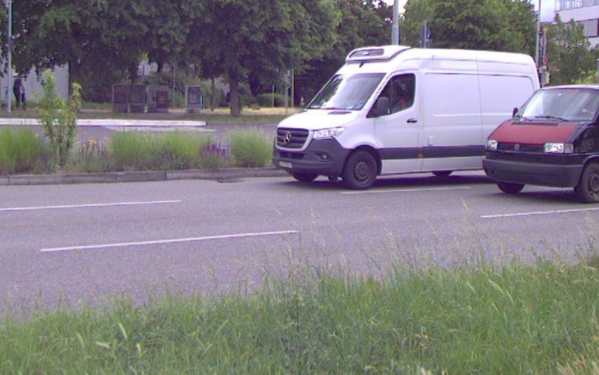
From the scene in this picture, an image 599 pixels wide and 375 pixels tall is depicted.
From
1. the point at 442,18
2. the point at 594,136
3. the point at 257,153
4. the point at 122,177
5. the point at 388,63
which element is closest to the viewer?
the point at 594,136

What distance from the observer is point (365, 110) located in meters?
14.0

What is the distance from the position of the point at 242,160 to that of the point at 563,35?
48.0 meters

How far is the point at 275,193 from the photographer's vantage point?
39.4 ft

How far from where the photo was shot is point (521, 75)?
52.7ft

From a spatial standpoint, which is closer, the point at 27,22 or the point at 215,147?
the point at 215,147

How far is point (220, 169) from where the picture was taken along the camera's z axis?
15.3 metres

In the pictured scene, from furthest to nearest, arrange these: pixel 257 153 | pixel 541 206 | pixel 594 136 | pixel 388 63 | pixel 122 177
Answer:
pixel 257 153 → pixel 388 63 → pixel 122 177 → pixel 594 136 → pixel 541 206

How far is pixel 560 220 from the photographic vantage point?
999 centimetres

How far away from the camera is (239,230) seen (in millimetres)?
8444

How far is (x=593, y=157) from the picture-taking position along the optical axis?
12788 millimetres

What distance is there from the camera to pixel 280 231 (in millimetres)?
8488

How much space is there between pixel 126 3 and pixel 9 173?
20401mm

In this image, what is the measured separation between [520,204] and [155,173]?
6723 mm

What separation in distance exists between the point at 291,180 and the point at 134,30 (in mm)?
20078

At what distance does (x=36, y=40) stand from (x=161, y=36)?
557 centimetres

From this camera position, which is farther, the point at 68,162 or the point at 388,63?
the point at 388,63

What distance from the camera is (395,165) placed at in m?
14.3

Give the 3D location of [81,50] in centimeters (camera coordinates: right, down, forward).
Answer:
(-991, -593, 3334)

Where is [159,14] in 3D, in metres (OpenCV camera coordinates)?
(-6.15, -7.25, 32.34)

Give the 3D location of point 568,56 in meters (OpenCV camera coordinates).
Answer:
(20.29, -9.57, 58.74)

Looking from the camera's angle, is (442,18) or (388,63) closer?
(388,63)

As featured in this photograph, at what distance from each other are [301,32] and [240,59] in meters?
3.25
